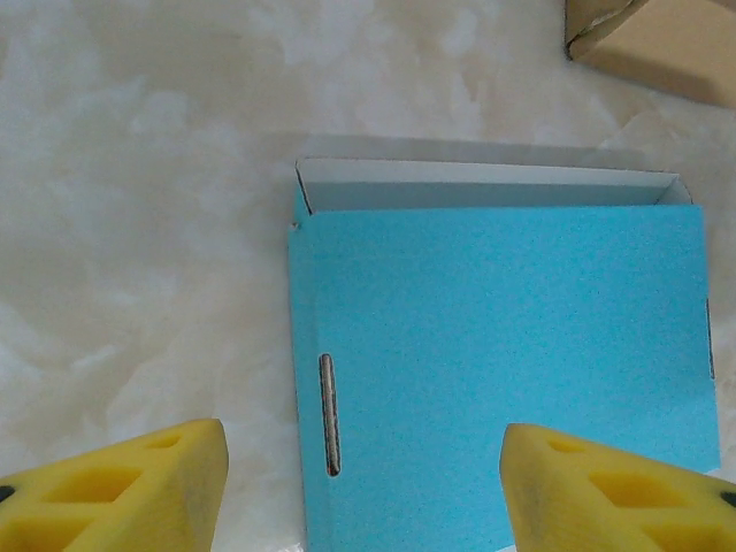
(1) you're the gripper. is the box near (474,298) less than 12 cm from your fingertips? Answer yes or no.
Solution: yes
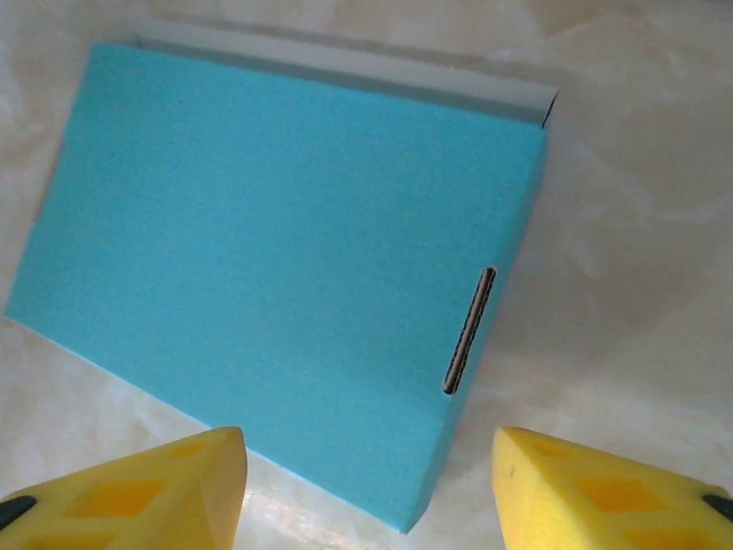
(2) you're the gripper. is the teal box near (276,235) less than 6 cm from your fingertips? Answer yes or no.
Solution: no
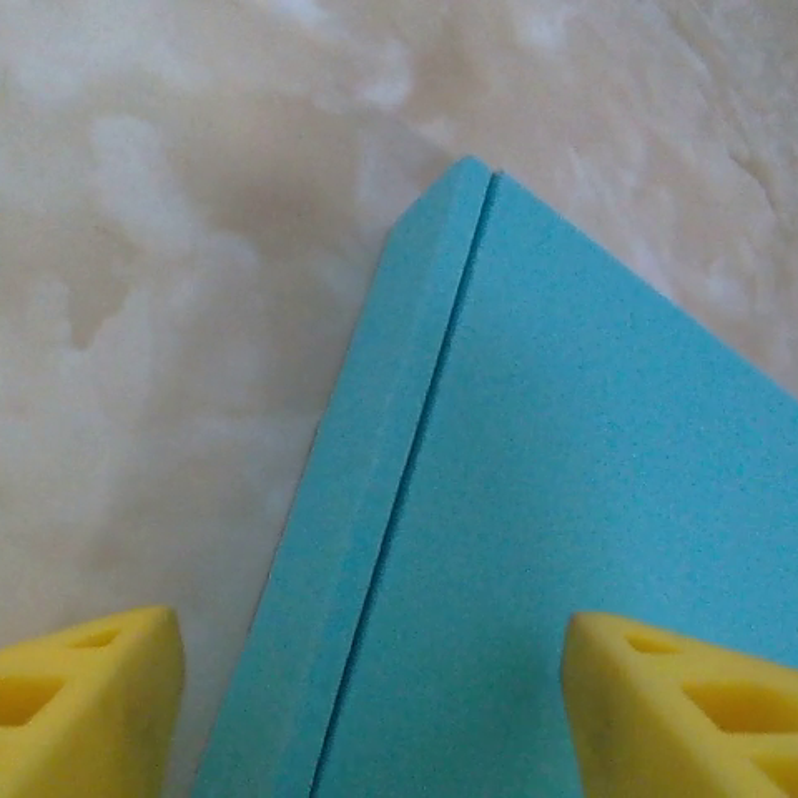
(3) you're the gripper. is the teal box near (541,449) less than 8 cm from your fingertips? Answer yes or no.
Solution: yes
